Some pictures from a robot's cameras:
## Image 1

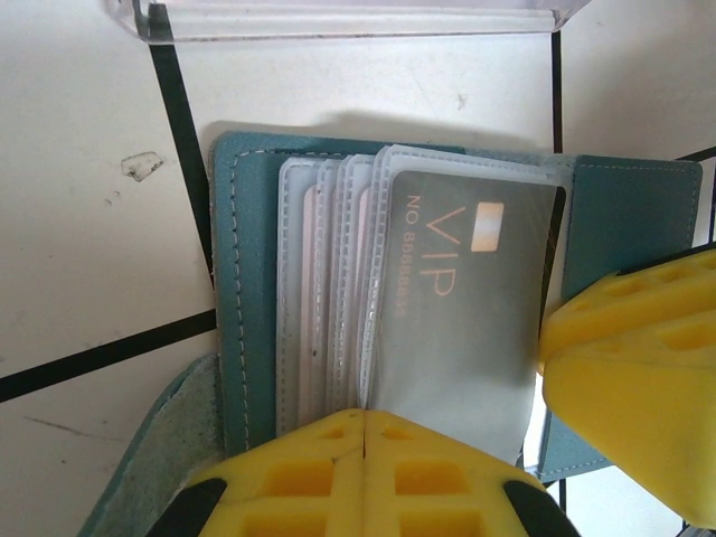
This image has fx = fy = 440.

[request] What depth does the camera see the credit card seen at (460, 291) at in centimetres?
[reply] 10 cm or so.
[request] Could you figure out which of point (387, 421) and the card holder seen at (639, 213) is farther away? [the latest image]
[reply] the card holder seen at (639, 213)
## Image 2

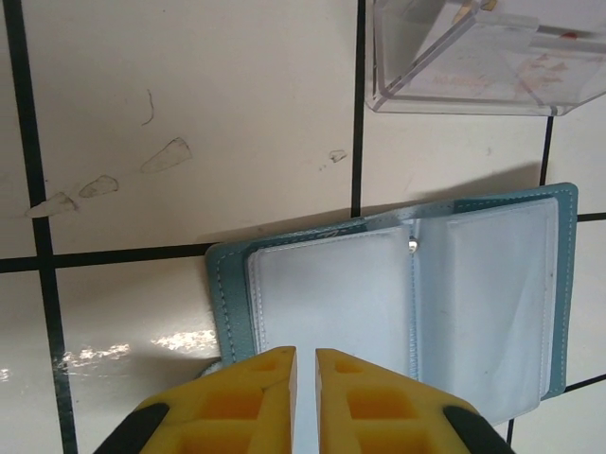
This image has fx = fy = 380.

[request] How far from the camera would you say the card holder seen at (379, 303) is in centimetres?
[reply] Depth: 15 cm.
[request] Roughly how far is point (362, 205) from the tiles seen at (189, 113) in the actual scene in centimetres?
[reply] I get 7 cm.
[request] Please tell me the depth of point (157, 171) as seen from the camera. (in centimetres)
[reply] Somewhere near 11 cm.
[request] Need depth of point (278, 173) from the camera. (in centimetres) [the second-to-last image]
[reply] It's roughly 8 cm from the lens.
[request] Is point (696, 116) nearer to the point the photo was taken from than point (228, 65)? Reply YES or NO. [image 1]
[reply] NO
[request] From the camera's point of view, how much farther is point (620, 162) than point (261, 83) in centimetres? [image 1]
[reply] Just about 5 cm.
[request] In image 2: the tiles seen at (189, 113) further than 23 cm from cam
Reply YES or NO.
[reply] NO
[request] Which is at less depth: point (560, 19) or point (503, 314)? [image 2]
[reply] Point (560, 19) is nearer.
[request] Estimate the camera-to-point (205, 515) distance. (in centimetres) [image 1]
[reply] I'd estimate 6 cm.
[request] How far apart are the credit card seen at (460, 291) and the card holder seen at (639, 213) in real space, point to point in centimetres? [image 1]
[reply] They're about 8 cm apart.
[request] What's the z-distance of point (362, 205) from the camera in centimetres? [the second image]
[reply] The camera is 14 cm from point (362, 205).
